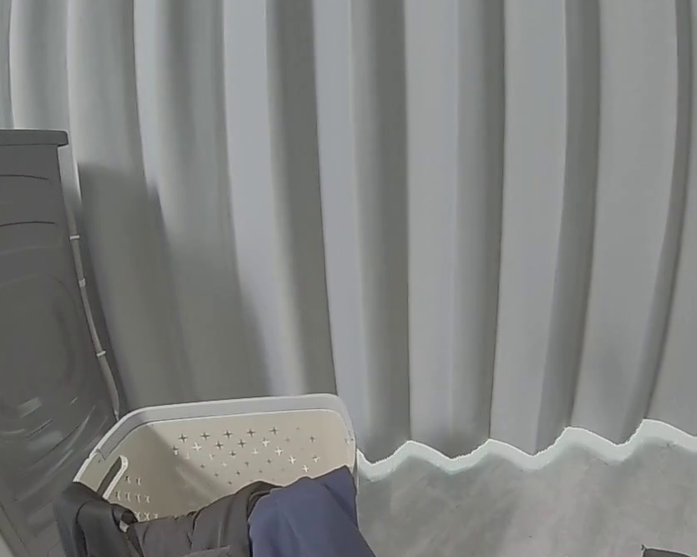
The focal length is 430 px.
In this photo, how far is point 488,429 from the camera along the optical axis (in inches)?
40.30

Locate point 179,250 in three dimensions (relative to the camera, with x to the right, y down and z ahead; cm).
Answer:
(-37.3, -6.7, 95.5)

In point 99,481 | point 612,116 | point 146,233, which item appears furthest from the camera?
point 146,233

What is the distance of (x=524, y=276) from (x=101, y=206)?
3.161ft

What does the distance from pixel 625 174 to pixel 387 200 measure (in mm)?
526

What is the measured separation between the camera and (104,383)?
35.46 inches

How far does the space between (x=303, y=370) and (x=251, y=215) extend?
0.365m

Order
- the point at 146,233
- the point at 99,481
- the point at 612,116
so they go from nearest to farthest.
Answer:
the point at 99,481, the point at 612,116, the point at 146,233

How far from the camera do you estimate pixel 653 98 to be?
2.464 ft

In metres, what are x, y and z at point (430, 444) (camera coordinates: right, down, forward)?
(0.200, 0.416, 1.026)

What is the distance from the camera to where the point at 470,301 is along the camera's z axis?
0.904 m

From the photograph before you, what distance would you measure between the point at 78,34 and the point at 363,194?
0.755 metres

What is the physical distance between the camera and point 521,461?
970 millimetres

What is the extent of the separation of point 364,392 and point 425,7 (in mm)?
833

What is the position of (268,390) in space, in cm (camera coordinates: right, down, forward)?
(-20.3, 27.3, 106.6)

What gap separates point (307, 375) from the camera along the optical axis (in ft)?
3.280

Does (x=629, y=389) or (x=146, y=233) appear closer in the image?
(x=629, y=389)

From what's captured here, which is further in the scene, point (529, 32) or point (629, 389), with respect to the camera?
point (629, 389)

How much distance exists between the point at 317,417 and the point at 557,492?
23.54 inches

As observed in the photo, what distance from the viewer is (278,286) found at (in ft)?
3.104

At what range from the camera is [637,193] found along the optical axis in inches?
32.12

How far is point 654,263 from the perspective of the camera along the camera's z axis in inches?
31.98

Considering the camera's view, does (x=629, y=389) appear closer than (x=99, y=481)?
No
